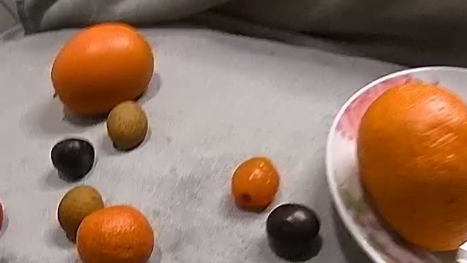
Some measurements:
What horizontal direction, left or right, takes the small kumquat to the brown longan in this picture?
left
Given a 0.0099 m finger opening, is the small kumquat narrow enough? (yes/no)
no
